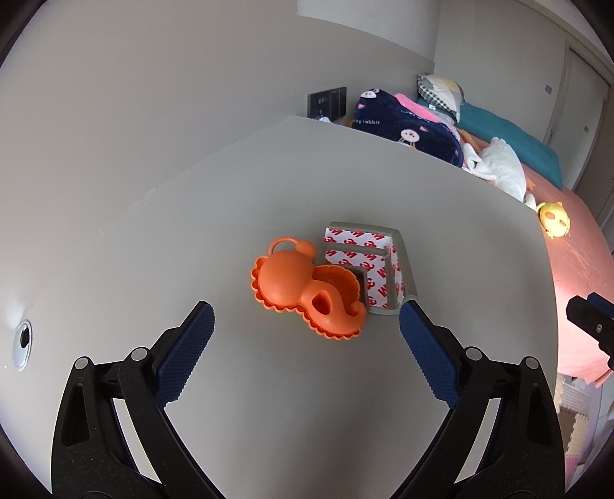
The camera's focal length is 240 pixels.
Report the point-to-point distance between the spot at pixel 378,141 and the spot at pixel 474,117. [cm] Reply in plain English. Just about 163.5 cm.
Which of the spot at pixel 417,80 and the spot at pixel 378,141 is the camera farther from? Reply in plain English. The spot at pixel 417,80 is the more distant one.
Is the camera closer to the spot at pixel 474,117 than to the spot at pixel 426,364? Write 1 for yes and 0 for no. 0
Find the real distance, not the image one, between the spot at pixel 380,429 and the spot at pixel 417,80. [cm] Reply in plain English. That's roughly 188.0 cm.
